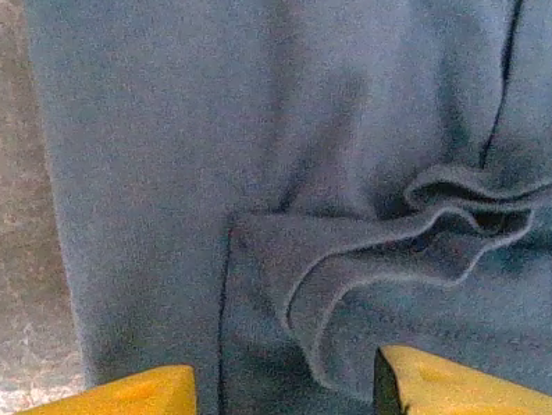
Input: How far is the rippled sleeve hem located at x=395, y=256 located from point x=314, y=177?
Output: 2.5 centimeters
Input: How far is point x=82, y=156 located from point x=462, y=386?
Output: 7.6 centimeters
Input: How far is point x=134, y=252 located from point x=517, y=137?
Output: 9.9 centimeters
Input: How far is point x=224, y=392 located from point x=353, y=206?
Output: 5.1 centimeters
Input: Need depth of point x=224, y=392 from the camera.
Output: 12.5 centimeters
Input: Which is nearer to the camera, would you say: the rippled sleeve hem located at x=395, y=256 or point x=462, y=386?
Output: point x=462, y=386
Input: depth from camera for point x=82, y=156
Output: 10.4 centimeters
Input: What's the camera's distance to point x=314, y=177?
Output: 11.9 centimeters
